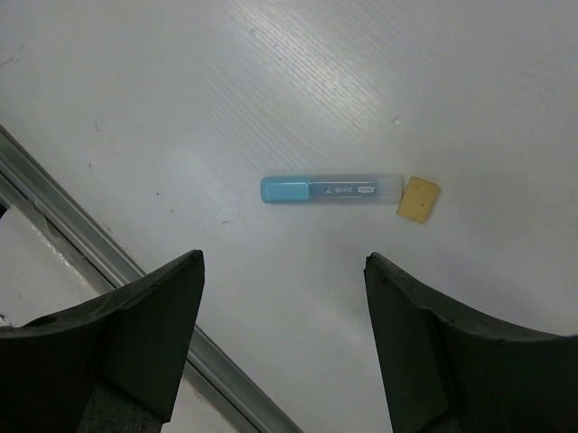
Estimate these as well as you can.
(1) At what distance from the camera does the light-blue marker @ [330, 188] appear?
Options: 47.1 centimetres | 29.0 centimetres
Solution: 29.0 centimetres
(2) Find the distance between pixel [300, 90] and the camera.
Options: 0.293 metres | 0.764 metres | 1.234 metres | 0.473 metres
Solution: 0.293 metres
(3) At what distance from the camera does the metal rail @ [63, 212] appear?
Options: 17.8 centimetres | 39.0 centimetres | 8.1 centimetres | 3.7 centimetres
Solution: 39.0 centimetres
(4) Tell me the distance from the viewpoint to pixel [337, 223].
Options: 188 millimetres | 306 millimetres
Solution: 306 millimetres
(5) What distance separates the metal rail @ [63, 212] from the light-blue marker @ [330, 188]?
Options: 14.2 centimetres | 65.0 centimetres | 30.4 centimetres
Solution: 30.4 centimetres
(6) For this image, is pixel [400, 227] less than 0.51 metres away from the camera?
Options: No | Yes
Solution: Yes
